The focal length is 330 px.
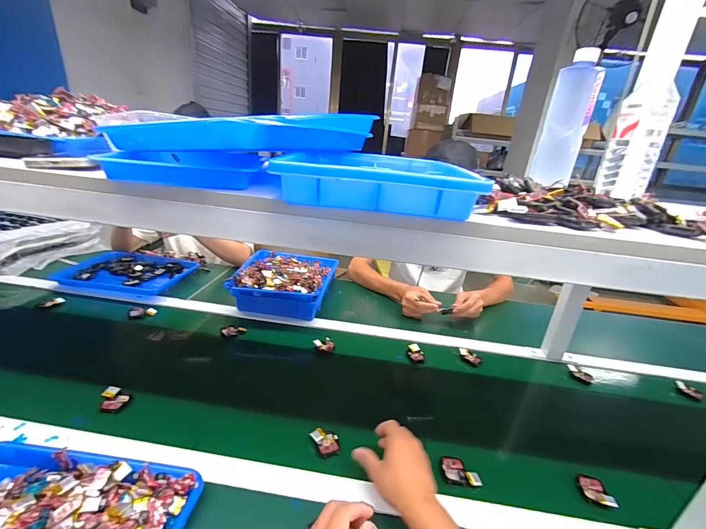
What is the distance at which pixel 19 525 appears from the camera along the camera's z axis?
0.36 meters

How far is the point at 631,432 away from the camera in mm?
756

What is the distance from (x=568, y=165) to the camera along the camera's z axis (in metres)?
0.55

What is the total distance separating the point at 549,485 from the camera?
58.3cm

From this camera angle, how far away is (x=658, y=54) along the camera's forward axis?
59.3 centimetres

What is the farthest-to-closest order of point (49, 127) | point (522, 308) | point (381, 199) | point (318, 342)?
point (522, 308) > point (318, 342) > point (49, 127) > point (381, 199)

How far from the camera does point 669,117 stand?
1.614ft

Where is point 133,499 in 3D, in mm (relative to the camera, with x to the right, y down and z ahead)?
(-287, 307, 429)

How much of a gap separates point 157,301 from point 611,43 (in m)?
2.55

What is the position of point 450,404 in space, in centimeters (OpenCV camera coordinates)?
(32.7, 47.0, 110.1)

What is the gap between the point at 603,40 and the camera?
6.046ft

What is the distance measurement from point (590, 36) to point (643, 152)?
202.1 cm

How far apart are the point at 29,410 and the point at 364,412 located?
2.675ft

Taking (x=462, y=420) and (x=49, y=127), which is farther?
(x=462, y=420)

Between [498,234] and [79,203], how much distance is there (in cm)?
47.6

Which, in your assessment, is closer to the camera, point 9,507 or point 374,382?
point 9,507

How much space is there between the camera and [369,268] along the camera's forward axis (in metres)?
1.09

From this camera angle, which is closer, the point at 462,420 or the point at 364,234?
the point at 364,234

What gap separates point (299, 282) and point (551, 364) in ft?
2.16

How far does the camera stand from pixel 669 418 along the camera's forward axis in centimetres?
76.0

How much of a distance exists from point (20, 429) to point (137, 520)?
0.970ft

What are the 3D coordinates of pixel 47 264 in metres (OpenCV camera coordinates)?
(-0.948, -0.001, 1.019)

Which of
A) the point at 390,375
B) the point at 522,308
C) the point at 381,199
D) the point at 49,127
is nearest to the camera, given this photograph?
the point at 381,199
